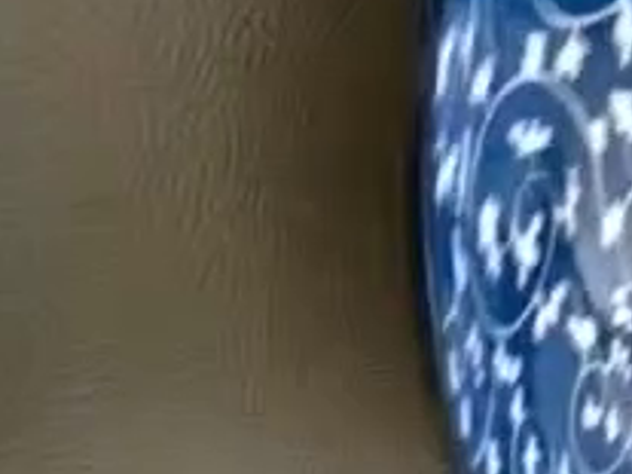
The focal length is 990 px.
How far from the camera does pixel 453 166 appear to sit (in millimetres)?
120

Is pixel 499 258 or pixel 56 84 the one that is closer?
pixel 56 84

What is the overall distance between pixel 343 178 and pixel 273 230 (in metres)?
0.01

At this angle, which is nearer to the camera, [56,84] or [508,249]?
[56,84]

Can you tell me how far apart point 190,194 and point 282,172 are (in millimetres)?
12

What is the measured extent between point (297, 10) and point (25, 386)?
5.1 centimetres

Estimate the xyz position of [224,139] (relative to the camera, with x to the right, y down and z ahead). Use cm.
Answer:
(-1.0, -1.1, 11.4)

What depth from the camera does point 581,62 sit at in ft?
0.45

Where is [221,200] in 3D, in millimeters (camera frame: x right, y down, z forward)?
(-10, -4, 116)

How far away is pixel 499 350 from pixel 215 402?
1.53 inches

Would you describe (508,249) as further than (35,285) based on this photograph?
Yes

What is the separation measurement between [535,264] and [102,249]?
0.06 m

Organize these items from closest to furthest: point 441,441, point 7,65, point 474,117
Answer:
point 7,65 → point 474,117 → point 441,441

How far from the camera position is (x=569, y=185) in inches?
5.49

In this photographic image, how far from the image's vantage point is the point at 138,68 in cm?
10.7

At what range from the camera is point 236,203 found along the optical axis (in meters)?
0.12

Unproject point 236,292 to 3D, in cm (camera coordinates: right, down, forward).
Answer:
(-0.9, 0.7, 12.0)

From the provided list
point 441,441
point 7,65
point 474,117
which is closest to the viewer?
point 7,65

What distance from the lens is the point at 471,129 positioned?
12.2 centimetres

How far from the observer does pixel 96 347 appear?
0.11 metres

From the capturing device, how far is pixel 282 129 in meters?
0.12

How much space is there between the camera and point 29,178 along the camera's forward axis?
0.337 feet
